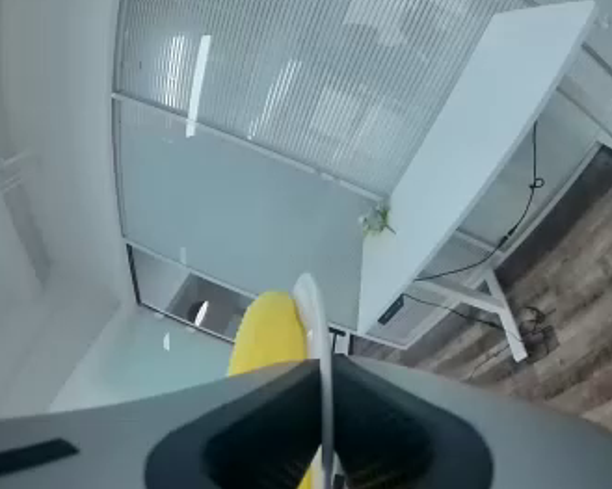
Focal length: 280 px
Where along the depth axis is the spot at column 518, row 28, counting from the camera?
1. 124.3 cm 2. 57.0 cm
2
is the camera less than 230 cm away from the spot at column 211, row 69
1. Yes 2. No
1
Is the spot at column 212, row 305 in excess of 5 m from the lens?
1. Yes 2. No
2
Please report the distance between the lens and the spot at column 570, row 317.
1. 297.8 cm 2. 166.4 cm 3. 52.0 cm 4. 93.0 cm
4
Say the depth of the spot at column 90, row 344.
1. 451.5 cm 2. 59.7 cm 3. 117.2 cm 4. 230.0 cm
4
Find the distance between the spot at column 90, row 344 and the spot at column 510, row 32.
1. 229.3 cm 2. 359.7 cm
2
